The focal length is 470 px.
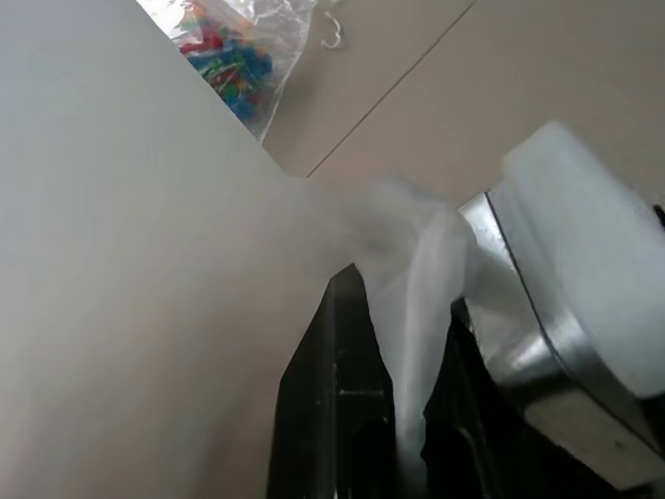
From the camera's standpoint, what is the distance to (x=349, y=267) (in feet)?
0.246

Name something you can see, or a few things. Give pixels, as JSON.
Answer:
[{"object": "drawstring bag", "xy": [95, 260]}]

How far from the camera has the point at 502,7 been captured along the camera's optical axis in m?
0.403

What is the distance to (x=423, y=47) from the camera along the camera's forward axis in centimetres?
37.0

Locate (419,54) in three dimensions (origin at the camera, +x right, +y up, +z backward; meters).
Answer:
(0.068, 0.153, -0.365)

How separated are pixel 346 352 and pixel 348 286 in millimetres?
12

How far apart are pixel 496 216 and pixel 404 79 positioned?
1.012 feet

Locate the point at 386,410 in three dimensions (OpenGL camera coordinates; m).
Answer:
(0.007, -0.020, -0.058)

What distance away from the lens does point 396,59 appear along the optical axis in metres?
0.365

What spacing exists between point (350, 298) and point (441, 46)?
1.161ft

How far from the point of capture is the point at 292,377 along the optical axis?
6.3 centimetres

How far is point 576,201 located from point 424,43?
353mm

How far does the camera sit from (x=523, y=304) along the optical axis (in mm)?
68

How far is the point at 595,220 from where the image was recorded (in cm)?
5.9

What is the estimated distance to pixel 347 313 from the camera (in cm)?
6.6
